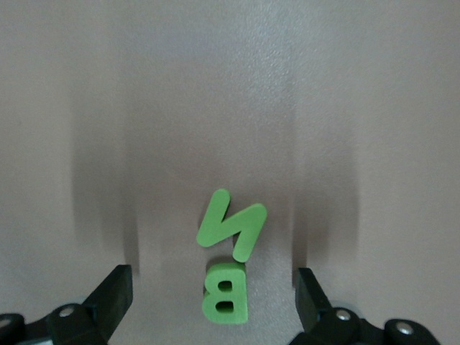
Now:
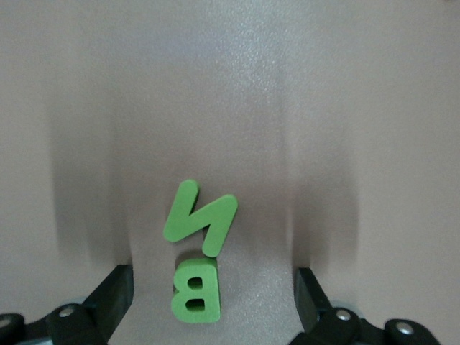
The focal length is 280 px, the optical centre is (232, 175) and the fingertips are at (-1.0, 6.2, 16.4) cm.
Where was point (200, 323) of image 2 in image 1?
[228, 323]
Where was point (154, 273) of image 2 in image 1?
[185, 275]
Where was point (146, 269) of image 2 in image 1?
[177, 271]
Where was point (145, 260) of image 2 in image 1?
[174, 262]
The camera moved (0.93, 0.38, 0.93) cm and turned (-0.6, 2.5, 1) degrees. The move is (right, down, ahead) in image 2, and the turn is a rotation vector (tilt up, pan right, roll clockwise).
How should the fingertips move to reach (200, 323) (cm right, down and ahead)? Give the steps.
In image 1: (228, 323)
Lens distortion: small, but there's too little parallax to triangulate reliably
Depth by eye ≈ 14.9 cm
Right of the camera = (x - centre x) · depth / focal length = (200 - 232) · 14.9 / 280 = -1.7 cm
Down from the camera = (y - centre y) · depth / focal length = (323 - 175) · 14.9 / 280 = 7.9 cm
Offset = (right, down, depth) - fingertips = (-1.7, 7.9, 14.9) - (-1.0, 6.2, 16.4) = (-0.7, 1.7, -1.5) cm
Between the fingers? maybe
